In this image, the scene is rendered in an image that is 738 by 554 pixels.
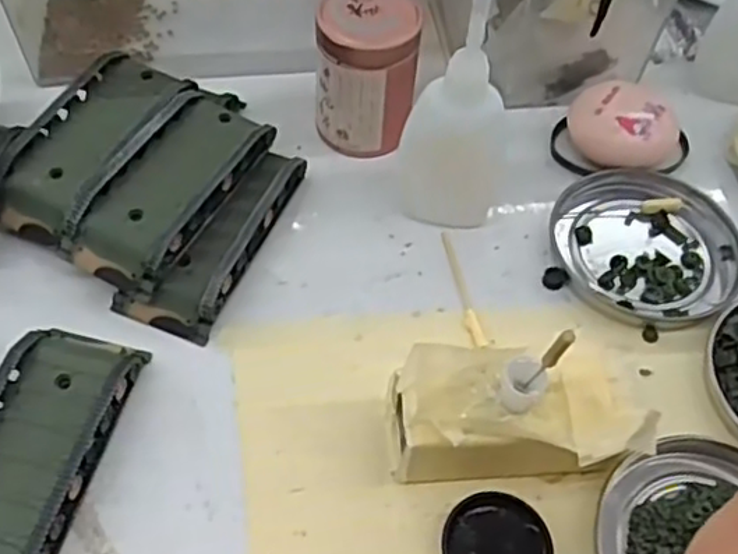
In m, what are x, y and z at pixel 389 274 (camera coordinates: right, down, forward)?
(0.009, -0.001, 0.341)

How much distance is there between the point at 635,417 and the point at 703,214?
0.135 m

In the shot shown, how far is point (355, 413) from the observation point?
0.301 m

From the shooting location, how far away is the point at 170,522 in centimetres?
27.6

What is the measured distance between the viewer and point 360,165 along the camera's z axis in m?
0.376

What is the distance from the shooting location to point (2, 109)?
370 millimetres

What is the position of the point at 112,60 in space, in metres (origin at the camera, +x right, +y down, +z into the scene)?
(-0.118, -0.099, 0.368)

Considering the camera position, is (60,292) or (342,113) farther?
(342,113)

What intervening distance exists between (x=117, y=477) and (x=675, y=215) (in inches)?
10.15

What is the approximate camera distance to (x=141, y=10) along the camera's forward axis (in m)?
0.427

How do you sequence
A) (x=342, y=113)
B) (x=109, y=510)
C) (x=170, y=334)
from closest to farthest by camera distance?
(x=109, y=510) → (x=170, y=334) → (x=342, y=113)

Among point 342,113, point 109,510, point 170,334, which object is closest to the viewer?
point 109,510

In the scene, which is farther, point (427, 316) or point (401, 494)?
point (427, 316)

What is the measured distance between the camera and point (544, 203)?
363mm

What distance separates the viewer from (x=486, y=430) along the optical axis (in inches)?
10.43

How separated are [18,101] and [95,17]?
69mm

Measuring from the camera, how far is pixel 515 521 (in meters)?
0.280

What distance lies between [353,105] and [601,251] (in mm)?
124

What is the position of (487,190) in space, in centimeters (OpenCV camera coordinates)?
(4.9, -3.6, 33.4)

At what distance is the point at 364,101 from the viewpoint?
13.82 inches

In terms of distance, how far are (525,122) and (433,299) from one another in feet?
0.389

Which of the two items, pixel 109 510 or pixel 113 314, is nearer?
pixel 109 510

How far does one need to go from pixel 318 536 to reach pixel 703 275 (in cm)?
19.5
